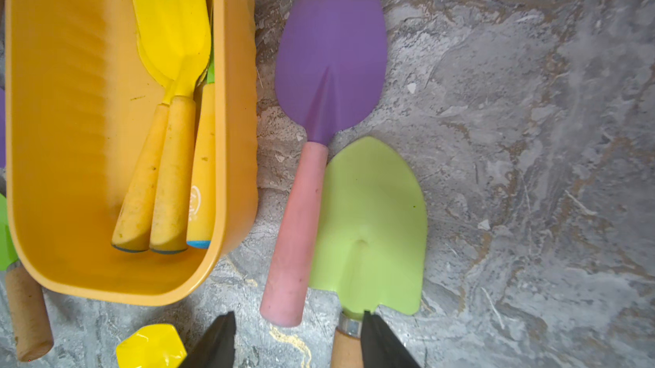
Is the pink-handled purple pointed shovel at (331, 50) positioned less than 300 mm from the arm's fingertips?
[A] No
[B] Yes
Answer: [B] Yes
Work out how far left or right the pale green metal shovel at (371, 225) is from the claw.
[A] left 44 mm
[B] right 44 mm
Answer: [B] right 44 mm
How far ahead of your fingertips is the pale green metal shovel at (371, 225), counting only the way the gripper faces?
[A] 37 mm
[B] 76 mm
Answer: [B] 76 mm
